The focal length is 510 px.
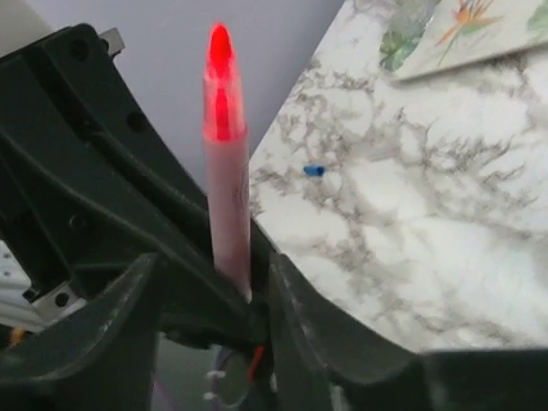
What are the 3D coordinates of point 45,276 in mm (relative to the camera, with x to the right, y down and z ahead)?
(-91, 28, 194)

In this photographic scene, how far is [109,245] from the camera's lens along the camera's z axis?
0.591 ft

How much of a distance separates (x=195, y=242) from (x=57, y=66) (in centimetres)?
7.6

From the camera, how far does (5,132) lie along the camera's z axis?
0.153 metres

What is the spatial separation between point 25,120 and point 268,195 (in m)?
0.560

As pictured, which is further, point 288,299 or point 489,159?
point 489,159

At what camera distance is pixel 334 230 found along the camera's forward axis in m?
0.576

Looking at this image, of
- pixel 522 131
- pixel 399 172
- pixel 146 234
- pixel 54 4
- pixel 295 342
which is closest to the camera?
pixel 295 342

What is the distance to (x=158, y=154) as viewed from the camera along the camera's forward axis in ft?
0.565

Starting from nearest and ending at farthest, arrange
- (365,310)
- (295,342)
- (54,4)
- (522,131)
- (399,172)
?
(295,342), (522,131), (365,310), (399,172), (54,4)

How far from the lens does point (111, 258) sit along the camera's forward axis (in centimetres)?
17.7

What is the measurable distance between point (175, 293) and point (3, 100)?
8.3cm

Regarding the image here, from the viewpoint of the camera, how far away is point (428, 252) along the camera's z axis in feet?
1.521

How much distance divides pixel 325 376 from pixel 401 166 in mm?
488

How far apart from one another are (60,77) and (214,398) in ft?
1.771

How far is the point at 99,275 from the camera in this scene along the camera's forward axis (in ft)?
0.597

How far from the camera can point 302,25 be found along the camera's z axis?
2.538ft

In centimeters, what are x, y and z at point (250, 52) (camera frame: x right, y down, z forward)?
(-3.6, -23.3, 76.1)

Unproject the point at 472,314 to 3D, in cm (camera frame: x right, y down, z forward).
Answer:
(15.5, 8.5, 40.7)

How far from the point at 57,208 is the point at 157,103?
59.3 centimetres

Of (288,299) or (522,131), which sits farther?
(522,131)

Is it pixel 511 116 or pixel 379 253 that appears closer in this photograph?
pixel 511 116

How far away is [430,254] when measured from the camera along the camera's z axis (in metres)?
0.460
